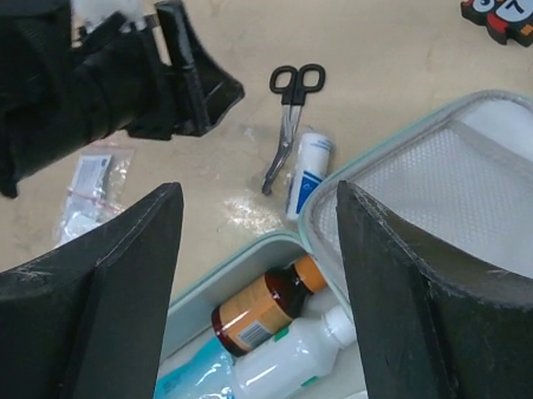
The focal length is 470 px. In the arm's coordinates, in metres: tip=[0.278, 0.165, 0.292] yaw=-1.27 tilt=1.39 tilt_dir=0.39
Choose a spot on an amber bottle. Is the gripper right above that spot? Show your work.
Amber bottle: at (271, 301)
Spot straight below the gripper: (414, 306)
Offset right in the picture ≈ -0.101 m
Offset up in the picture ≈ 0.003 m
Picture right, in the arm's axes = (cos(yaw), sin(yaw)) = (cos(-1.27), sin(-1.27)) = (0.296, -0.955)
Picture up, in the arm's axes = (-sin(yaw), cos(yaw)) = (0.955, 0.296)
Move = offset right × picture right + offset up × picture up = -0.101 × (0.296, -0.955) + 0.003 × (0.955, 0.296) = (-0.027, 0.097) m
New position = tip + move = (0.278, 0.165) + (-0.027, 0.097) = (0.251, 0.262) m
Distance to move = √((-0.027)² + 0.097²) = 0.101 m
Lined up (within 0.02 m)? 0.101 ≥ 0.02, so no
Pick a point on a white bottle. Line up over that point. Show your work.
White bottle: at (300, 354)
Spot straight below the gripper: (414, 306)
Offset right in the picture ≈ -0.079 m
Offset up in the picture ≈ -0.035 m
Picture right, in the arm's axes = (cos(yaw), sin(yaw)) = (cos(-1.27), sin(-1.27)) = (0.296, -0.955)
Picture up, in the arm's axes = (-sin(yaw), cos(yaw)) = (0.955, 0.296)
Move = offset right × picture right + offset up × picture up = -0.079 × (0.296, -0.955) + (-0.035) × (0.955, 0.296) = (-0.057, 0.065) m
New position = tip + move = (0.278, 0.165) + (-0.057, 0.065) = (0.221, 0.230) m
Distance to move = √((-0.057)² + 0.065²) = 0.086 m
Lined up before moving (within 0.02 m)? 0.086 ≥ 0.02, so no
